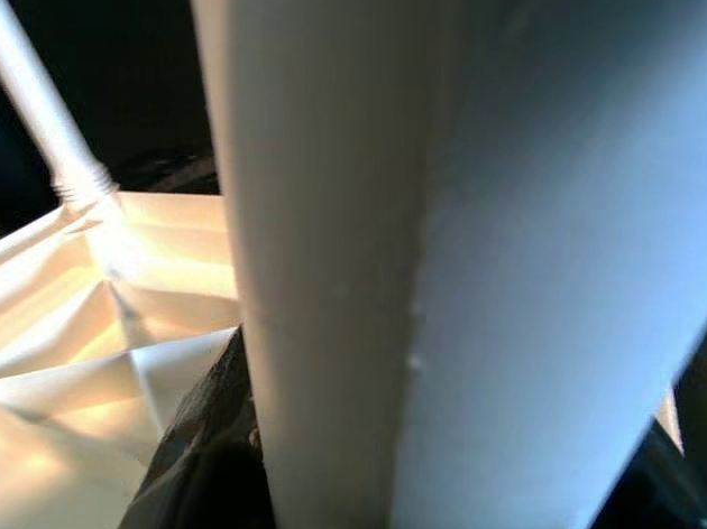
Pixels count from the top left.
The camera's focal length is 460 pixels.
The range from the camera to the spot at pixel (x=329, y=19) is 4 centimetres.
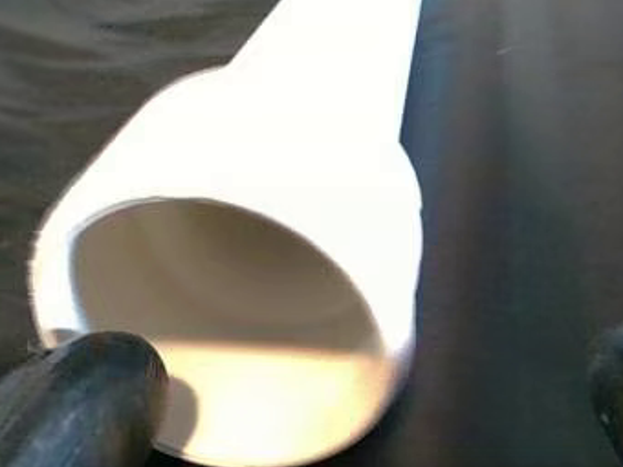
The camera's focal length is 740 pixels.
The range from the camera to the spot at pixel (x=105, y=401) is 8 centimetres.
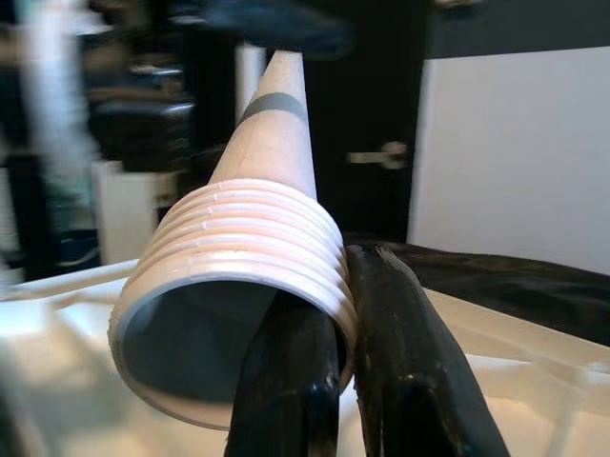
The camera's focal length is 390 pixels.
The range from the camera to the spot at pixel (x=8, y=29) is 13 centimetres.
